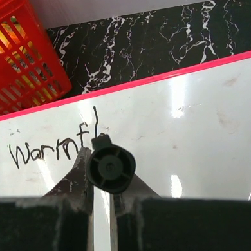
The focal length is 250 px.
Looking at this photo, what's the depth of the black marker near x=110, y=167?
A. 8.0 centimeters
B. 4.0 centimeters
A

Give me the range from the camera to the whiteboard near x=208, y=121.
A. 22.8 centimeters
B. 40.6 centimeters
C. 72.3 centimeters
A

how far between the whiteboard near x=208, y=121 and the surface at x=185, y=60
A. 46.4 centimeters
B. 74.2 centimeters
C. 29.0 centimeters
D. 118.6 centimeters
C

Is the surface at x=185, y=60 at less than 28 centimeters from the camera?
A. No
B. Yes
A

